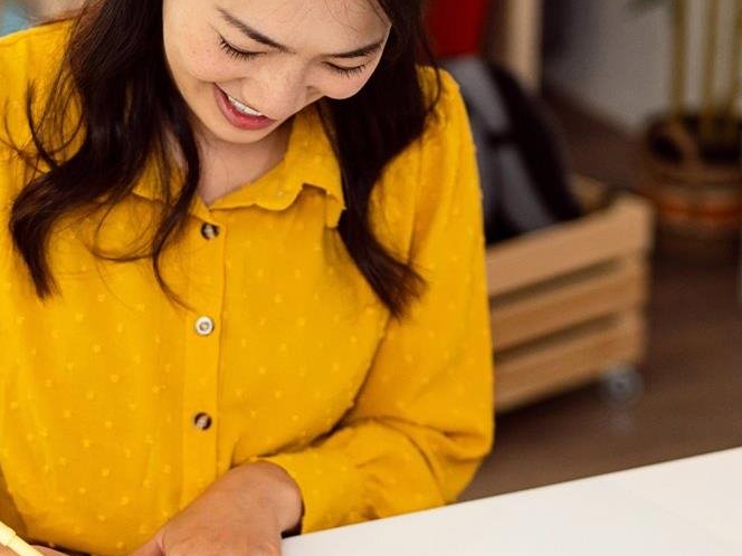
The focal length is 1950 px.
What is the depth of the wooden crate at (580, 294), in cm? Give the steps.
Endpoints: (577, 178), (577, 388)
True size ≈ 34.2 cm
Size in pixels = 388 - 178 = 210 px
Distance = focal length · true size / size in pixels = 1950 · 34.2 / 210 = 317.6 cm
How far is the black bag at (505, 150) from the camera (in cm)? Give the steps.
Endpoints: (478, 55), (524, 235)
True size ≈ 30.4 cm
Size in pixels = √((524 - 478)² + (235 - 55)²) = 186 px
Distance = focal length · true size / size in pixels = 1950 · 30.4 / 186 = 318.7 cm
